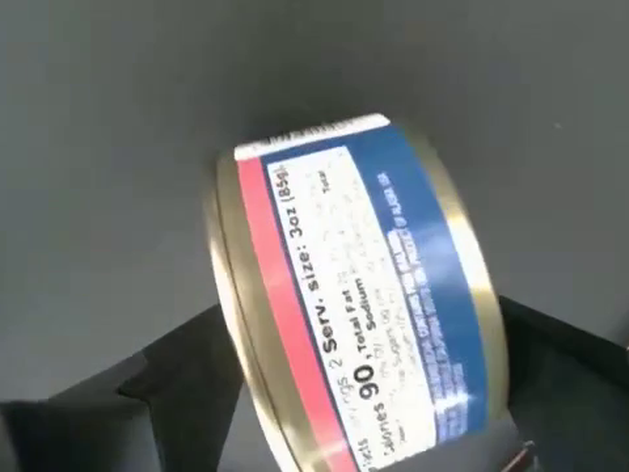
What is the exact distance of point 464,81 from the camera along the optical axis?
0.125 metres

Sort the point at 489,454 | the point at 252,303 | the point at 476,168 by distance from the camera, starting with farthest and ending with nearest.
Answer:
1. the point at 489,454
2. the point at 476,168
3. the point at 252,303

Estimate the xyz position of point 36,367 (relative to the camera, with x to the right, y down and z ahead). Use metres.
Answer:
(-0.111, 0.052, 0.169)

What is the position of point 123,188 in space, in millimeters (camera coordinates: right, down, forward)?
(-60, -15, 134)

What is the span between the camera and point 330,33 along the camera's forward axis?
11.6 cm

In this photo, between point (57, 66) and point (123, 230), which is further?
point (123, 230)

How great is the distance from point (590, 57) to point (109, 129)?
14.4cm

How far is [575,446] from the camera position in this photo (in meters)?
0.066

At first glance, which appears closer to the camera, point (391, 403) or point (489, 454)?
point (391, 403)

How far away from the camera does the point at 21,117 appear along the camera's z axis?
0.122 m

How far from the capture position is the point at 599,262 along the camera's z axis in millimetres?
161

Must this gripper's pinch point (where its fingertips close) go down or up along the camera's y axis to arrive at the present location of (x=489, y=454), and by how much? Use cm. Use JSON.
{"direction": "down", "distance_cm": 9.5}

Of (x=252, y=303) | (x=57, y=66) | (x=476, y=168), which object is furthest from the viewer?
(x=476, y=168)

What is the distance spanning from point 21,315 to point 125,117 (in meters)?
0.088

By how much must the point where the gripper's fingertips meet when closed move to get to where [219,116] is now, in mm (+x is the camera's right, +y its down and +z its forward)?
(-41, -54, 16)

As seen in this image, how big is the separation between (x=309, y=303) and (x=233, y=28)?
8.4 centimetres

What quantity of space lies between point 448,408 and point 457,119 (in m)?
0.089

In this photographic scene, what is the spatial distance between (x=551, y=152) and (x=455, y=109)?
0.124ft

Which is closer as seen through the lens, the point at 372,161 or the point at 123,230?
the point at 372,161

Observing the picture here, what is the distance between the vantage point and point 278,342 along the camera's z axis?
6.9cm

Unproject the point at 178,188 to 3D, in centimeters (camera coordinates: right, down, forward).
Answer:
(-4.3, -1.5, 13.5)

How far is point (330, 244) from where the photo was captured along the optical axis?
0.070m

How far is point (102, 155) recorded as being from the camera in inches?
5.04

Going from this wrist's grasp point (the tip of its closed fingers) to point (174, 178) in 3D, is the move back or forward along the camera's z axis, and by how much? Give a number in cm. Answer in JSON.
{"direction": "forward", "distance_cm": 2.4}

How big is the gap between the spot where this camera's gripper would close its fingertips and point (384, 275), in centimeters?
4.1

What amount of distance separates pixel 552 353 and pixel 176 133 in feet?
0.365

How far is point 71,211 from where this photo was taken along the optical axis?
0.136m
